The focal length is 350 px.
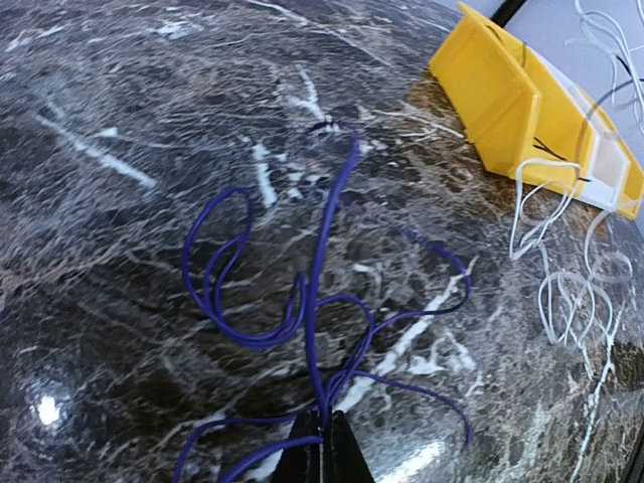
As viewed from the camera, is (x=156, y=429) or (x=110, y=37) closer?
(x=156, y=429)

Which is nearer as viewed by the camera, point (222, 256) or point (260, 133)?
point (222, 256)

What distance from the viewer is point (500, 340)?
0.573ft

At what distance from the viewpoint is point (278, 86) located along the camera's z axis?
0.20 m

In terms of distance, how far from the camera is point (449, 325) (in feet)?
0.54

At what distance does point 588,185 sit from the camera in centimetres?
25.9

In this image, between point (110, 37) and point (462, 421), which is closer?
point (462, 421)

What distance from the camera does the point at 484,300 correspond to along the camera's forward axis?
18.5 cm

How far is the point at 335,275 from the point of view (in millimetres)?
155

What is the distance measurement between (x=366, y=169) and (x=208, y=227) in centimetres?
10.0

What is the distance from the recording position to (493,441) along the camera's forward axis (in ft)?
0.47

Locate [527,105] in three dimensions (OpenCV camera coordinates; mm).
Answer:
(153, -98, 200)

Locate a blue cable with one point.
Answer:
[320,262]

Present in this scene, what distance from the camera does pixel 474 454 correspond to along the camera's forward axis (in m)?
0.14

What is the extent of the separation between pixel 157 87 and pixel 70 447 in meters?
0.18

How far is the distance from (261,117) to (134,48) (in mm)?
101

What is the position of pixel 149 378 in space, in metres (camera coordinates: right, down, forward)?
(-0.058, 0.048, 0.106)

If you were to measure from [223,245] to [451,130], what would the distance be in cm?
21.7
